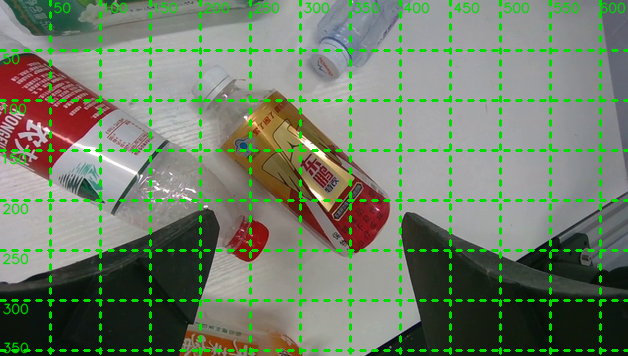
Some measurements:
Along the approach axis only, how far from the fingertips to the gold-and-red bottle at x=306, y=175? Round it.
7 cm
